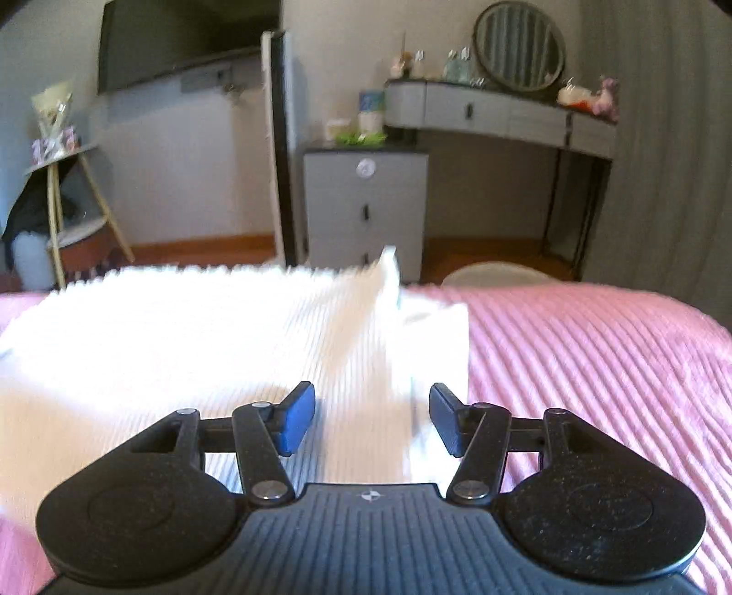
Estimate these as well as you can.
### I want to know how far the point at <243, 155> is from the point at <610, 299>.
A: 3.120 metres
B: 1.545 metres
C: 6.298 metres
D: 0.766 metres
B

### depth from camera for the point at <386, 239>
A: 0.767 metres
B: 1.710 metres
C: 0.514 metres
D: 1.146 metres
D

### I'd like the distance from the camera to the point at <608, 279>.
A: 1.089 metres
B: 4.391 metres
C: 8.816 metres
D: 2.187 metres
A

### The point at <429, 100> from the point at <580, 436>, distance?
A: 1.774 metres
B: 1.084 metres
B

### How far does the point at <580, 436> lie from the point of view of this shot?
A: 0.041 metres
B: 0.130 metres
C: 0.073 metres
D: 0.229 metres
C

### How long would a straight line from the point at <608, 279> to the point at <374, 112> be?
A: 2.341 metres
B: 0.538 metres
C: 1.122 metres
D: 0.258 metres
C

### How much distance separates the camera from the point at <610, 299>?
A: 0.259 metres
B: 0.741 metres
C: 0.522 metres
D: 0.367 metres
A

